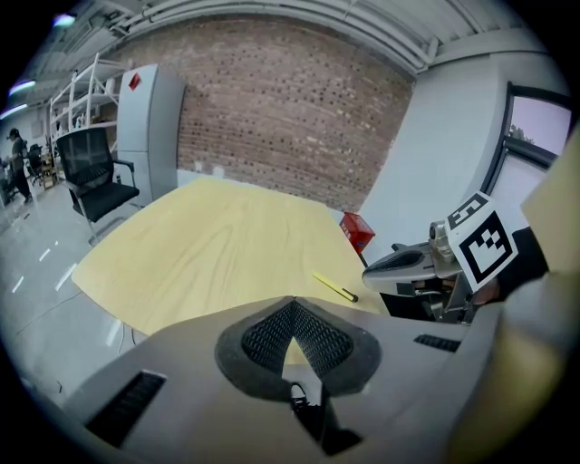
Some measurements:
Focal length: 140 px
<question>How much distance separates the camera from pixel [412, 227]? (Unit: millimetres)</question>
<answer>979 millimetres, roughly.</answer>
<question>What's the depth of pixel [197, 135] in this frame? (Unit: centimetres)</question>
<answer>Depth: 120.4 centimetres.</answer>
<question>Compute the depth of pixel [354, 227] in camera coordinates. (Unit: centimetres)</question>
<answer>Close to 111.0 centimetres.</answer>
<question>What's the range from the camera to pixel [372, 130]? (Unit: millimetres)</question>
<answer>Somewhere near 1237 millimetres.</answer>
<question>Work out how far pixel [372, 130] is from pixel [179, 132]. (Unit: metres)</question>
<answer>Estimated: 2.268 metres.</answer>
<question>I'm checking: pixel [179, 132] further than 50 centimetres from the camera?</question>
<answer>yes</answer>
